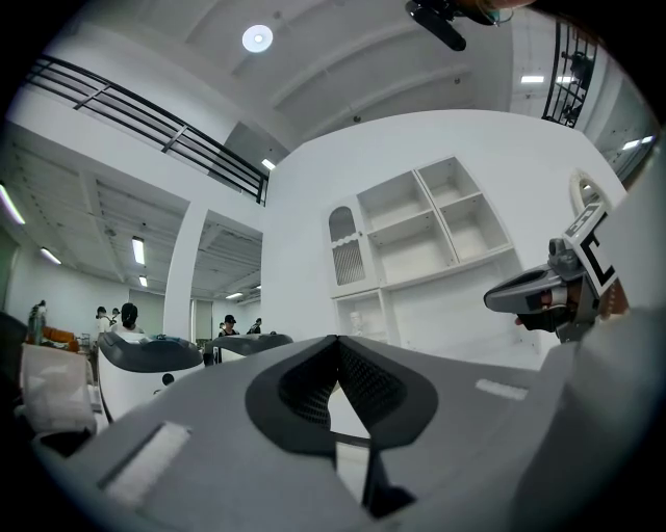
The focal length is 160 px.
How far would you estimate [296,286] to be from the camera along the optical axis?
1.401m

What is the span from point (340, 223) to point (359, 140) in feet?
3.848

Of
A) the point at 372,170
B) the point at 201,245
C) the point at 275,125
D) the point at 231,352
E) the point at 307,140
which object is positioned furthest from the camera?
the point at 307,140

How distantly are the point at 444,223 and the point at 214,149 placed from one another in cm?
292.6

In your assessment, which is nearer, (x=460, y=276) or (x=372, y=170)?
(x=460, y=276)

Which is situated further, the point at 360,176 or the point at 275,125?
the point at 275,125

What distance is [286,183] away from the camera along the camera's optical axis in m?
1.933

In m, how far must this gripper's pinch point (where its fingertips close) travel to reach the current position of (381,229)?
0.815

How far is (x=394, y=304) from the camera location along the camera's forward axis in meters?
0.935

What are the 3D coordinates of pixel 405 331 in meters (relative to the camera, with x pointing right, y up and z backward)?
(0.424, -0.420, -0.864)

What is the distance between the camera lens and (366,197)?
101.4 cm

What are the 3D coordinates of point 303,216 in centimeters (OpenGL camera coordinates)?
(-33.2, 48.0, -155.9)

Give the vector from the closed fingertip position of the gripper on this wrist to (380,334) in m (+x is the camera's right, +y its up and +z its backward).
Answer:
(0.256, -0.367, -0.752)

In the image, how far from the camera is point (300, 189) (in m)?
1.714

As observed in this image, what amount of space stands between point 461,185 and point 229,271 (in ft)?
14.359

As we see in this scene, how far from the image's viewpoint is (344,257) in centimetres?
91.0

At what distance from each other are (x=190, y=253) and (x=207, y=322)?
5462 mm

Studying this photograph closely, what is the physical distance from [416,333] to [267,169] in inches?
191.19

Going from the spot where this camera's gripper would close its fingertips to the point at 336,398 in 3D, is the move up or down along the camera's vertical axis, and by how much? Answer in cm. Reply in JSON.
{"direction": "down", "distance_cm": 57.0}

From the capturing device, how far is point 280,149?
10.061 feet

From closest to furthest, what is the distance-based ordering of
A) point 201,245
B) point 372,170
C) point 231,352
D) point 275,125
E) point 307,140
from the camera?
point 231,352 < point 372,170 < point 201,245 < point 275,125 < point 307,140

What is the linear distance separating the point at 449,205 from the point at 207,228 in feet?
8.906

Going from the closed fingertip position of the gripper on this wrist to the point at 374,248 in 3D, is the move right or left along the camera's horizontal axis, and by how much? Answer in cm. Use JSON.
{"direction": "right", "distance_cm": 22.1}

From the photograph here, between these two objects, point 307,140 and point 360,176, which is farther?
point 307,140

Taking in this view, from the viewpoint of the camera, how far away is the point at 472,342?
2.132 feet

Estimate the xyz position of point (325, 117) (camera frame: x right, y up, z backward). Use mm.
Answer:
(-272, 3802, -3220)

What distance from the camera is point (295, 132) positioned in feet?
11.285
